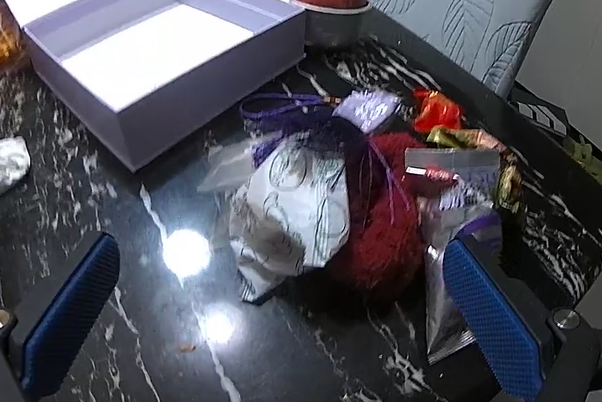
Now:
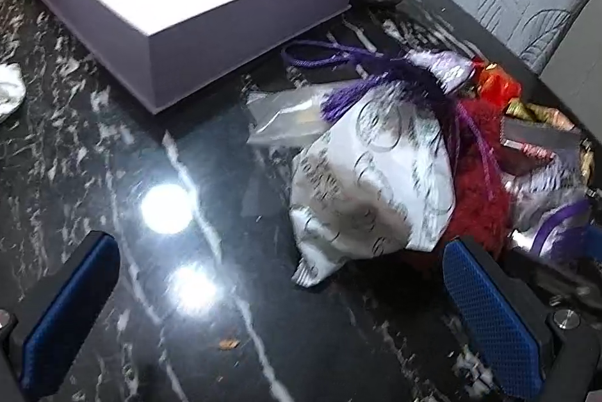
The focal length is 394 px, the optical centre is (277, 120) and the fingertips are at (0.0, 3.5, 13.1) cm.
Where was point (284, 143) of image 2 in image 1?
[229, 188]
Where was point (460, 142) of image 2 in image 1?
[375, 174]
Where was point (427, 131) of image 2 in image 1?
[328, 170]
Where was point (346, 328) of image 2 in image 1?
[284, 334]
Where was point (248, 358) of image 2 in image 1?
[203, 358]
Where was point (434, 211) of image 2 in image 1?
[324, 235]
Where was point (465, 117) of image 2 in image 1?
[376, 152]
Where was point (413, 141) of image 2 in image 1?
[312, 180]
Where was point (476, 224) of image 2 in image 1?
[381, 243]
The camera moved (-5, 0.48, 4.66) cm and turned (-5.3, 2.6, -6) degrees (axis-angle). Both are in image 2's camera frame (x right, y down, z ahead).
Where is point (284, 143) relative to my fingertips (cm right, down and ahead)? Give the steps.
Same point in image 1: (229, 188)
Lens distortion: small
Corrected for the turn = (229, 188) rotated by (5.3, -2.6, 6) degrees = (206, 145)
Disparity in x = 206 - 284 = -78 px
Pixels from centre = 206 - 277 = -71 px
Depth = (focal length · move right - pixels from centre · move ahead) / disparity = (394 · (-5) - (-71) · 4.66) / (-78) = (-1970 - (-330.86)) / (-78) = -1639.14 / (-78) = 21.0 cm
Right of the camera = (x - centre x) · depth / focal length = (284 - 277) · 21.0 / 394 = 0.4 cm
Down from the camera = (y - centre y) · depth / focal length = (143 - 120) · 21.0 / 394 = 1.2 cm
From the fingertips = (right, down, depth) - fingertips = (0.4, 1.2, 21.0) - (0.0, 3.5, 13.1) = (0.4, -2.3, 7.9) cm
Would closing now pinch that exact spot? no
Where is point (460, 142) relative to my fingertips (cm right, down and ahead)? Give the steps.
Same point in image 1: (375, 174)
Lens distortion: too large to triangulate
Depth ≈ 18.9 cm
Right of the camera ≈ 9.6 cm
Down from the camera ≈ 1.2 cm
From the fingertips = (right, down, depth) - fingertips = (9.6, 1.2, 18.9) - (0.0, 3.5, 13.1) = (9.6, -2.3, 5.8) cm
Would closing now pinch that exact spot? no
